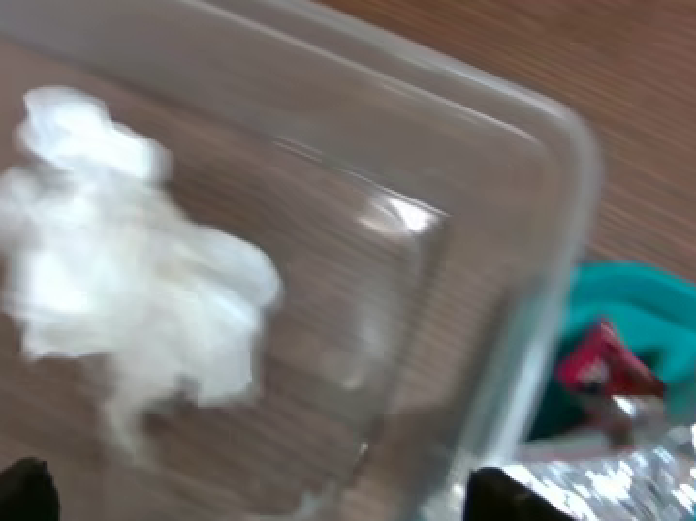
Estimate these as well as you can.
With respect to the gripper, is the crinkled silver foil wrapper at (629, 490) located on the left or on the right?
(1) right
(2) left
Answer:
1
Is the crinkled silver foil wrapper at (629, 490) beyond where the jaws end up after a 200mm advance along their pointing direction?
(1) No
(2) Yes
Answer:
1
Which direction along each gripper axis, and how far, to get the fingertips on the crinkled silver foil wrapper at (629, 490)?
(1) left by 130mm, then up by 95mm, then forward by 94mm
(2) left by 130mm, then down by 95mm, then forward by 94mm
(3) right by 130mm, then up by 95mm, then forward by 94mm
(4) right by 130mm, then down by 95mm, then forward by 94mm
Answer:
4
